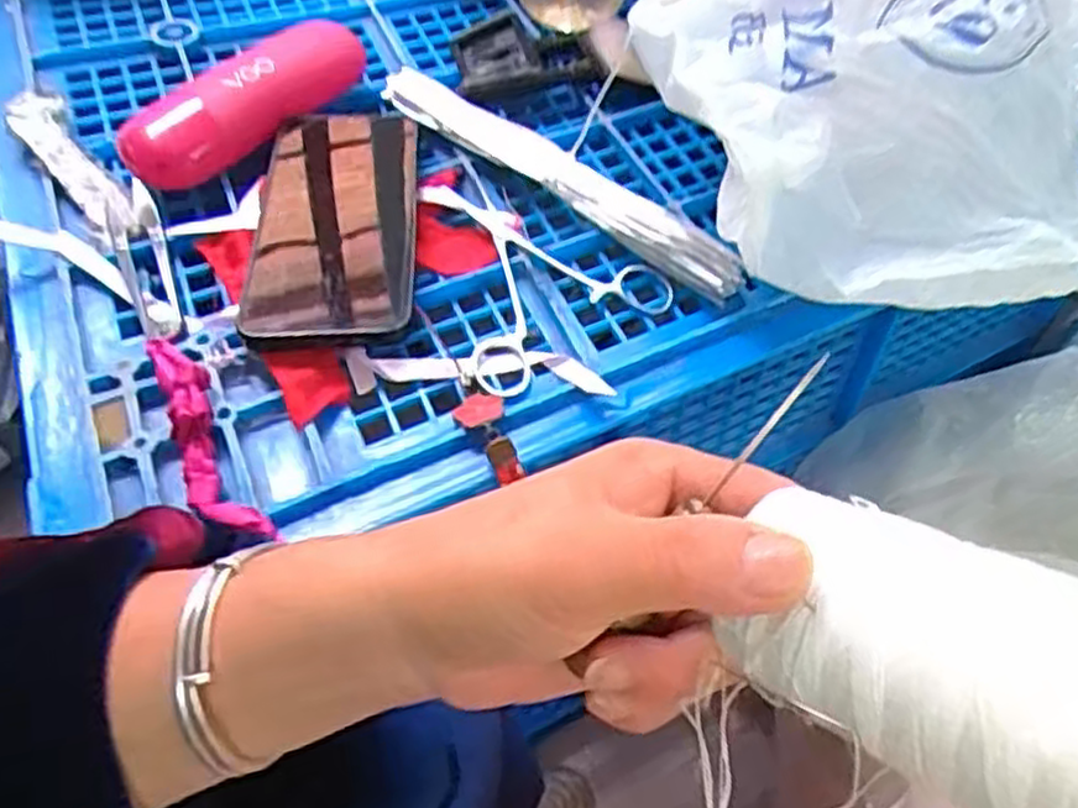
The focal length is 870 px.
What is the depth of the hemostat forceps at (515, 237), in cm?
46.7
